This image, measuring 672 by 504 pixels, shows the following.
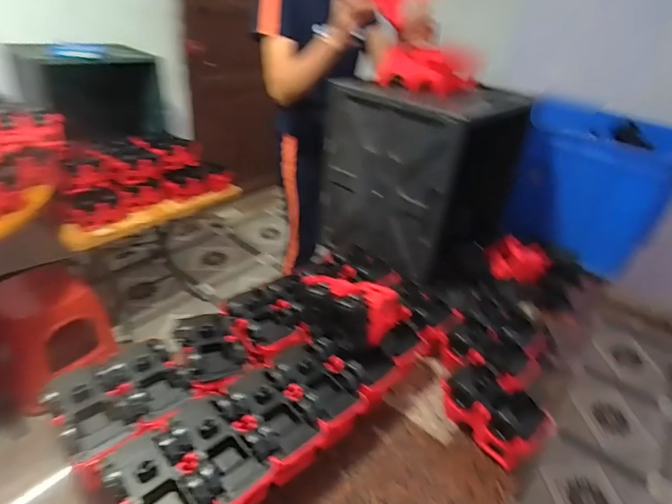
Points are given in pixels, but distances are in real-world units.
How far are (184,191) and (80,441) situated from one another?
118.4cm

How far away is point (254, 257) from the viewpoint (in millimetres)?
2344

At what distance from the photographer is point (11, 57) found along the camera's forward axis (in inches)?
60.12

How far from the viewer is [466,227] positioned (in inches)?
37.79

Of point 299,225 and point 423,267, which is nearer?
point 423,267

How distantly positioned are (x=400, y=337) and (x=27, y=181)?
1.010 m

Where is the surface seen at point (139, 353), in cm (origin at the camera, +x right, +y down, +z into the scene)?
(-30.2, 15.6, 63.4)

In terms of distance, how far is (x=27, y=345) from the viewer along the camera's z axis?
1.373 m

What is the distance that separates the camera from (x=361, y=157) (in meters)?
0.959

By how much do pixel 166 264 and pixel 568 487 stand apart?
6.638 ft

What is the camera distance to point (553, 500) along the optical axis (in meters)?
1.268

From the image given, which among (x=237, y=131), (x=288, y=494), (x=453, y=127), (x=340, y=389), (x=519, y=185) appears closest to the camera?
(x=288, y=494)

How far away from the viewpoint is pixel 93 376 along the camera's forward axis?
1.910ft

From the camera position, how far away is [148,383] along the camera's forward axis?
1.958 feet

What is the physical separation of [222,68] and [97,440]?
238.6cm

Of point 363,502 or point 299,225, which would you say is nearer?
point 363,502

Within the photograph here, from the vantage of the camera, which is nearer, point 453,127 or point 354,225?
point 453,127

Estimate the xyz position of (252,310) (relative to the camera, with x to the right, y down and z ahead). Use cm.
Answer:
(-15.4, 10.7, 76.1)

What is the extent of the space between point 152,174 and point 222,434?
1085mm

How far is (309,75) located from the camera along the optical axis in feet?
3.483

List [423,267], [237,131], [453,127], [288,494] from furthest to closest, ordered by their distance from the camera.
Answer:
[237,131]
[423,267]
[453,127]
[288,494]

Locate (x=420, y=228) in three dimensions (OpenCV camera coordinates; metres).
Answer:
(0.185, -0.052, 0.906)

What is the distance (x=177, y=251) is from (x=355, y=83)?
1694 mm
